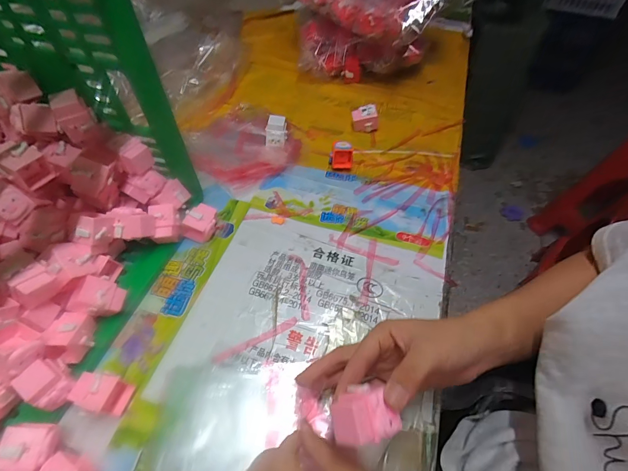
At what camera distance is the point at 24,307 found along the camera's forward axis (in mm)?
325

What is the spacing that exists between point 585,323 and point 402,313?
0.188 metres

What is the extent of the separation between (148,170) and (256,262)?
0.179 meters

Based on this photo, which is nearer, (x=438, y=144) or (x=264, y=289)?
(x=264, y=289)

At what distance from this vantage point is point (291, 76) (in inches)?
29.17

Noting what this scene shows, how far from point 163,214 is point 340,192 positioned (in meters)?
0.263

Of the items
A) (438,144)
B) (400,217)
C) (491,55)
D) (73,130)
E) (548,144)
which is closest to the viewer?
(73,130)

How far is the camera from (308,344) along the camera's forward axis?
387mm

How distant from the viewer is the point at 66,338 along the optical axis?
0.333 metres

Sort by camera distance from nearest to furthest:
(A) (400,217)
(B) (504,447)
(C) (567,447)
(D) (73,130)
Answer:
1. (C) (567,447)
2. (B) (504,447)
3. (D) (73,130)
4. (A) (400,217)

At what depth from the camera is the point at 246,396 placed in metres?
0.351

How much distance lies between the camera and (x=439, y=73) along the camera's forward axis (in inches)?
29.49

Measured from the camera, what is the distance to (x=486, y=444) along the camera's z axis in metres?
0.357

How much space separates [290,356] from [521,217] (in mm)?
1389

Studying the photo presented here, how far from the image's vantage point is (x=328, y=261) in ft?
1.494

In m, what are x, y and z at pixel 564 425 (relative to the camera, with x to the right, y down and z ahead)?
(0.197, 0.149, 0.260)

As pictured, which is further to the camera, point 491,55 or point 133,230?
point 491,55

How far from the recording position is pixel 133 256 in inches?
17.64

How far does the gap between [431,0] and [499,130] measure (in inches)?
45.10

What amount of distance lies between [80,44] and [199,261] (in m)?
0.266

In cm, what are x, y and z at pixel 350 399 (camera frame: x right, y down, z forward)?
(2.8, 12.5, 25.4)

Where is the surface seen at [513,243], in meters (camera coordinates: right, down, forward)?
(0.801, 0.034, 1.327)

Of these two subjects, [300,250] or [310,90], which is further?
[310,90]
